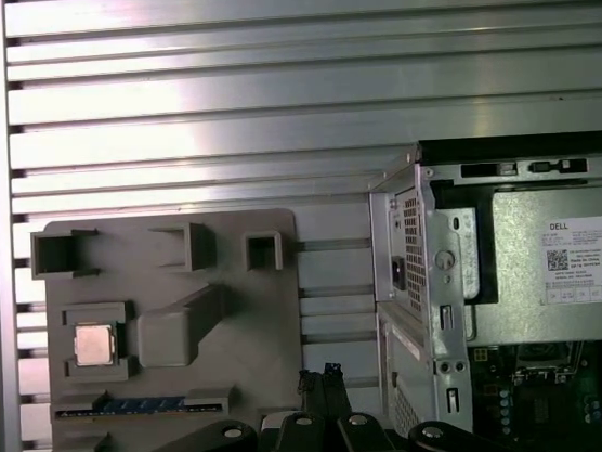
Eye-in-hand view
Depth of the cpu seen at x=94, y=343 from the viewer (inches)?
Somewhere near 13.9 inches.
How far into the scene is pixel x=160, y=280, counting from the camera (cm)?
Estimated at 36.7 centimetres.
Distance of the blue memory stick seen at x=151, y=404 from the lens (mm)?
352 millimetres from the camera.
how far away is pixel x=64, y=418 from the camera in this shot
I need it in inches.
Roughly 13.4 inches from the viewpoint.
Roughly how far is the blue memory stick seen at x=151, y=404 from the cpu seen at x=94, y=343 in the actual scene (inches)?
About 2.7 inches, straight-line.
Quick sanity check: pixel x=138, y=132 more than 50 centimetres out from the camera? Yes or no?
No.
